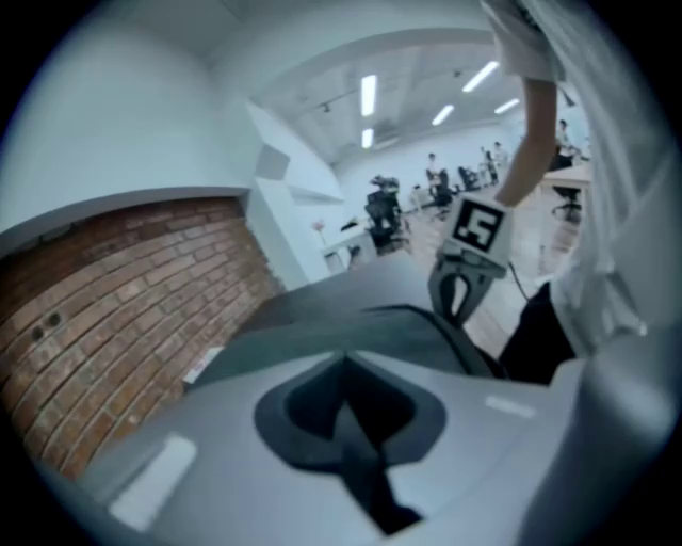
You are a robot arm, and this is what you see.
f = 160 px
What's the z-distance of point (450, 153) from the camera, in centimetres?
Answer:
377.7 cm
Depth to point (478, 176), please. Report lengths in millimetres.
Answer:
3603 mm
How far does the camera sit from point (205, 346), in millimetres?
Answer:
478 mm
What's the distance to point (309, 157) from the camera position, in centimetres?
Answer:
256.9 cm
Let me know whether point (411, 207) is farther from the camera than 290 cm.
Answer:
yes
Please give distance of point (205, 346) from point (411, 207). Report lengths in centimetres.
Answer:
559.6 cm
